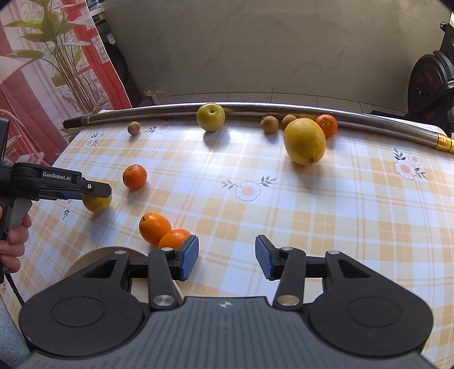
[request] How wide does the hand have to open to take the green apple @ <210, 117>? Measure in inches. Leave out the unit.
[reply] 1.8
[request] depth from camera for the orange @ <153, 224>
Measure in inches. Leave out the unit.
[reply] 8.4
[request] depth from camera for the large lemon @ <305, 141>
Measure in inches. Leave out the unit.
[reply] 9.1
